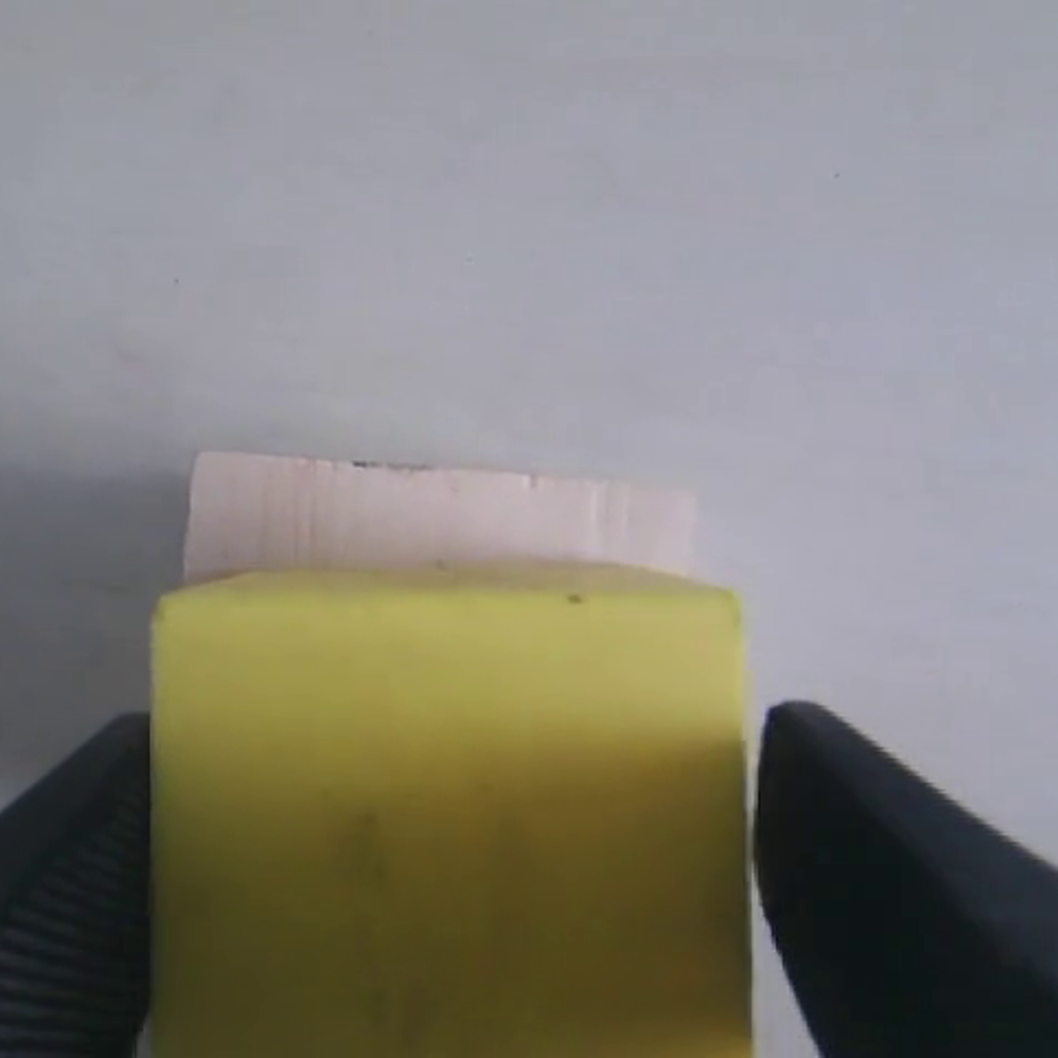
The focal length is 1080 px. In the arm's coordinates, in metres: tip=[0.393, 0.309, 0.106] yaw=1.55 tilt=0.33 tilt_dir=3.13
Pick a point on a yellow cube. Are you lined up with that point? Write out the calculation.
Yellow cube: pixel (448, 827)
Where the gripper would land: (470, 792)
Error right in the image ≈ -0.003 m
Error up in the image ≈ 0.003 m
Image right, in the arm's axes = (cos(yaw), sin(yaw)) = (cos(1.55), sin(1.55)) = (0.021, 1.000)
Image up, in the arm's axes = (-sin(yaw), cos(yaw)) = (-1.000, 0.021)
Move = error right × image right + error up × image up = -0.003 × (0.021, 1.000) + 0.003 × (-1.000, 0.021) = (-0.003, -0.003) m
Goal = tip + move = (0.393, 0.309) + (-0.003, -0.003) = (0.390, 0.306) m
Length of the move = √((-0.003)² + (-0.003)²) = 0.004 m
Lined up (within 0.02 m)? 0.004 < 0.02, so yes
